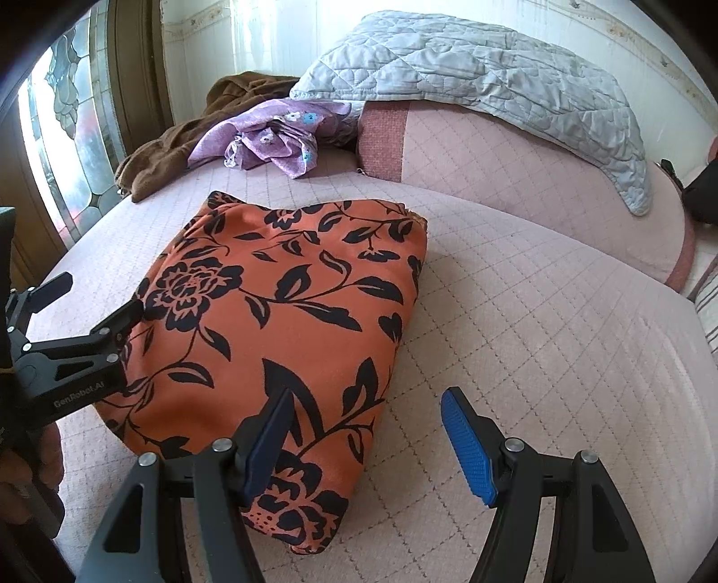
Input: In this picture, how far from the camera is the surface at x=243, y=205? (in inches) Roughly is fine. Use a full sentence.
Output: From where the picture was taken, the surface at x=243, y=205 is about 9 inches away.
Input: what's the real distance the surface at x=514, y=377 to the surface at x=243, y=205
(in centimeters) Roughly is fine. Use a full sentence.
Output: The distance from the surface at x=514, y=377 to the surface at x=243, y=205 is 29 centimeters.
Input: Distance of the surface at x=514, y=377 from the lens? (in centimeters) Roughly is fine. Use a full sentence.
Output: The distance from the camera to the surface at x=514, y=377 is 20 centimeters.
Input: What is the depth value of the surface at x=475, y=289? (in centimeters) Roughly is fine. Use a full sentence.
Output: Looking through the camera, the surface at x=475, y=289 is about 26 centimeters away.
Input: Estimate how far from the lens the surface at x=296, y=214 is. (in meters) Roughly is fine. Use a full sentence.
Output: The camera is separated from the surface at x=296, y=214 by 0.23 meters.
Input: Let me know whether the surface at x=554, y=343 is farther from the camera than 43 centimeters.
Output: No
